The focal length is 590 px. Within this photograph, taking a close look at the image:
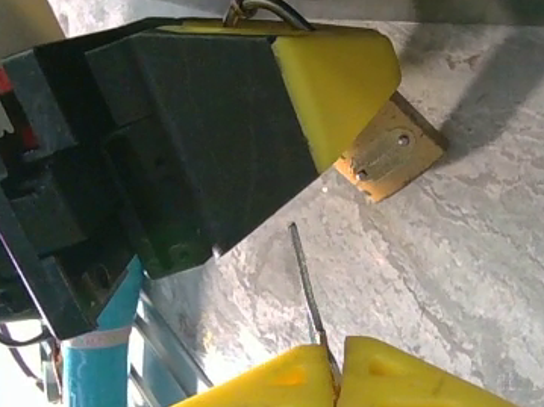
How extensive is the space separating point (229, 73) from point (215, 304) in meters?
0.164

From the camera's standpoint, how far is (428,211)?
180mm

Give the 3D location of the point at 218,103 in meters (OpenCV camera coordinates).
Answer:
(-0.012, -0.024, 0.142)

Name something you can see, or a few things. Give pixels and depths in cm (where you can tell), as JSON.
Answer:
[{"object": "thin metal shaft", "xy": [308, 280]}, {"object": "brass padlock", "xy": [391, 147], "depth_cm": 17.3}]

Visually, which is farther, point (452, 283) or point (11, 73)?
point (452, 283)

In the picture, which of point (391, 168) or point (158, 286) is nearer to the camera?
point (391, 168)

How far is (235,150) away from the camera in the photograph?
0.146 meters

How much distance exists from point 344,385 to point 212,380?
218mm

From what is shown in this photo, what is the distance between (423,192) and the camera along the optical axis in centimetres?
18.1

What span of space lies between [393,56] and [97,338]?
9.35 inches

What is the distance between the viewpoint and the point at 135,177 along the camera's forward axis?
151mm

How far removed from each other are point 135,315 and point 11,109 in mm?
237

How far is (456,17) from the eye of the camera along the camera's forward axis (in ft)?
0.506

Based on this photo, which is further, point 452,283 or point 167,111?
point 452,283

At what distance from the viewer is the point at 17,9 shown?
0.536 feet

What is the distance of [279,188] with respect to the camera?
14.9 centimetres

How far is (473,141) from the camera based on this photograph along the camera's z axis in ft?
0.544

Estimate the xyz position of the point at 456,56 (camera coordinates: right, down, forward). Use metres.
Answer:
(0.055, -0.044, 0.170)
